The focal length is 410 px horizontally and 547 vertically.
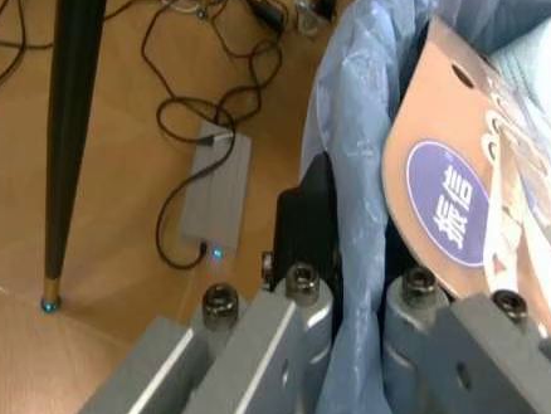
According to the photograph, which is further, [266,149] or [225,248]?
[266,149]

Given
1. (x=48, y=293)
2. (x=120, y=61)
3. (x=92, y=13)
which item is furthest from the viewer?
(x=120, y=61)

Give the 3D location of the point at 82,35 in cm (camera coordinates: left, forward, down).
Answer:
(20.4, 43.8, -13.6)

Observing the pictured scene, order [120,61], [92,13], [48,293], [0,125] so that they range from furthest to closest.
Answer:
[120,61], [0,125], [48,293], [92,13]

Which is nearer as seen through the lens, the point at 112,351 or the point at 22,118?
the point at 112,351

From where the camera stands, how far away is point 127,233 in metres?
0.91

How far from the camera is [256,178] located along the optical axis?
1075mm

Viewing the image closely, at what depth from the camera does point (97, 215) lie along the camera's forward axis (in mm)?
903

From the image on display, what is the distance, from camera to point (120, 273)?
0.87 metres

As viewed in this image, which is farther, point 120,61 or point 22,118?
point 120,61

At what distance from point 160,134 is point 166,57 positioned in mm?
202

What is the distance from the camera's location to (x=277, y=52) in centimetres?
129.1

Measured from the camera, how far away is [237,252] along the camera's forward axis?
3.188ft

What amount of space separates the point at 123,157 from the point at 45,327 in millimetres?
322

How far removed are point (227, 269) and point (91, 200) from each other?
0.32 m

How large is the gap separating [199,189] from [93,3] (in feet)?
1.82

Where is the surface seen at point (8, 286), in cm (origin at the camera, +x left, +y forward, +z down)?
(50.1, 80.2, 11.1)

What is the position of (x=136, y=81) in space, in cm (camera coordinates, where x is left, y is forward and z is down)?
(36.0, 107.3, -24.6)

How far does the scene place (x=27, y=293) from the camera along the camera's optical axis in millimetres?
806

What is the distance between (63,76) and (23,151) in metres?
0.54

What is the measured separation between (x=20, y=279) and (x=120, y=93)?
1.329ft

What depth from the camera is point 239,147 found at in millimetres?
1044

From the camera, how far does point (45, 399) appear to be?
0.75 metres
